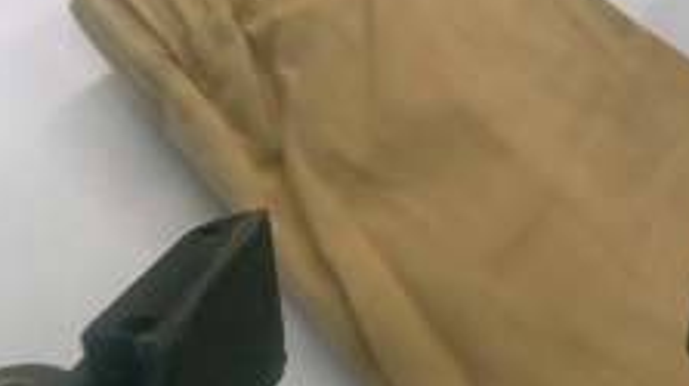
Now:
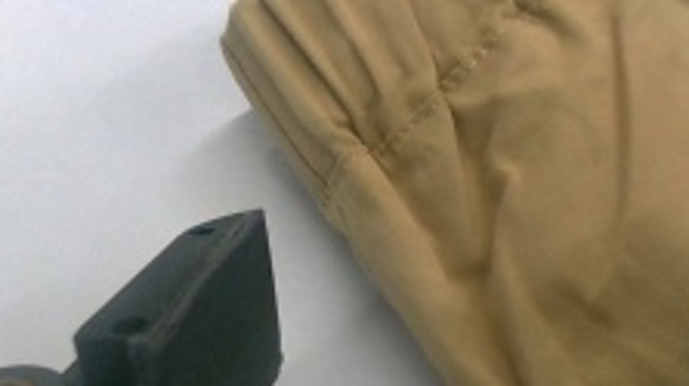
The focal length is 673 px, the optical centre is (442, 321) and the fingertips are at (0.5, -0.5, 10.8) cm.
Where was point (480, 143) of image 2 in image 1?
[268, 58]
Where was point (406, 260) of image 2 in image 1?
[218, 152]
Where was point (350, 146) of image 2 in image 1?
[170, 71]
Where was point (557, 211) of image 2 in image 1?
[324, 98]
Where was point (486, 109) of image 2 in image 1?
[269, 31]
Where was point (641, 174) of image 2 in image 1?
[385, 64]
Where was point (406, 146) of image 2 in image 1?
[215, 69]
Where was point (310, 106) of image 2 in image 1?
[136, 44]
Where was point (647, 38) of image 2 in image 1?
out of view
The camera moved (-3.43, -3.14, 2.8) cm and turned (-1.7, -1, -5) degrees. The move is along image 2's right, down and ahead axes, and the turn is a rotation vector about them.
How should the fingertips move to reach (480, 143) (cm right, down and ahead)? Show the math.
Match in image 1: (268, 58)
Lens distortion: small
With the camera's turn undone = (268, 58) rotated by (1.7, 1, 5) degrees = (303, 22)
Disparity in x = 303 − 480 = -177 px
Pixels from centre = 303 − 442 = -139 px
Depth = (focal length × move right − pixels from centre × move ahead) ÷ disparity = (673 × (-3.43) − (-139) × 2.8) ÷ (-177) = (-2308.39 − (-389.2)) ÷ (-177) = -1919.19 ÷ (-177) = 10.8 cm
Right of the camera = (x − centre x) × depth ÷ focal length = (480 − 442) × 10.8 ÷ 673 = 0.6 cm
Down from the camera = (y − centre y) × depth ÷ focal length = (143 − 321) × 10.8 ÷ 673 = -2.9 cm
Offset = (right, down, depth) − fingertips = (0.6, -2.9, 10.8) − (0.5, -0.5, 10.8) = (0.1, -2.4, 0.0) cm
Between the fingers? no
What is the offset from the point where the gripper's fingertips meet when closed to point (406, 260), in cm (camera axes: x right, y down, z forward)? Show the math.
Match in image 1: (218, 152)
Lens distortion: small
With the camera's turn undone = (218, 152) rotated by (1.7, 1, 5) degrees = (246, 113)
Disparity in x = 246 − 406 = -160 px
Pixels from centre = 246 − 442 = -196 px
Depth = (focal length × move right − pixels from centre × move ahead) ÷ disparity = (673 × (-3.43) − (-196) × 2.8) ÷ (-160) = (-2308.39 − (-548.8)) ÷ (-160) = -1759.59 ÷ (-160) = 11.0 cm
Right of the camera = (x − centre x) × depth ÷ focal length = (406 − 442) × 11.0 ÷ 673 = -0.6 cm
Down from the camera = (y − centre y) × depth ÷ focal length = (260 − 321) × 11.0 ÷ 673 = -1.0 cm
Offset = (right, down, depth) − fingertips = (-0.6, -1.0, 11.0) − (0.5, -0.5, 10.8) = (-1.1, -0.5, 0.2) cm
Between the fingers? yes
